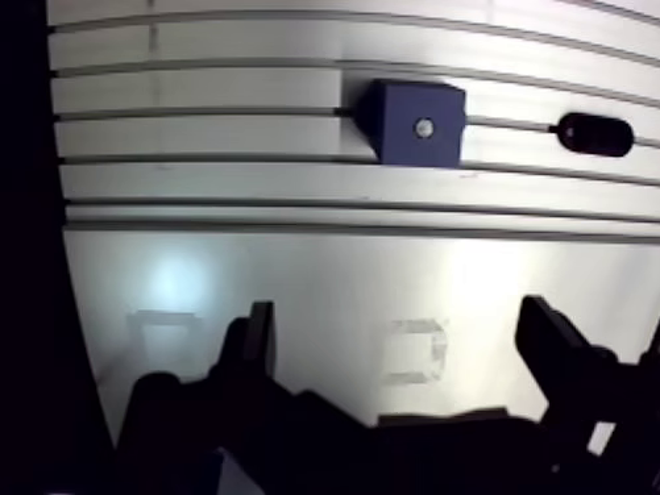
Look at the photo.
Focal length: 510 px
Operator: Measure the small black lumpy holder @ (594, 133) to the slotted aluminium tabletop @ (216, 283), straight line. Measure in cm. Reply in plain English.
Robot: roughly 46.0 cm
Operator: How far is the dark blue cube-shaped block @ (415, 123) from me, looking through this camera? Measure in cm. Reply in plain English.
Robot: Around 44.1 cm.
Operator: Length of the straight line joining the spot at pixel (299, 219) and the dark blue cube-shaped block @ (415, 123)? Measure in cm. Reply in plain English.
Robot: That's roughly 17.5 cm.
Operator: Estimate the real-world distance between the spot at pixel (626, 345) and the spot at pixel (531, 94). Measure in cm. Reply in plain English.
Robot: approx 39.5 cm
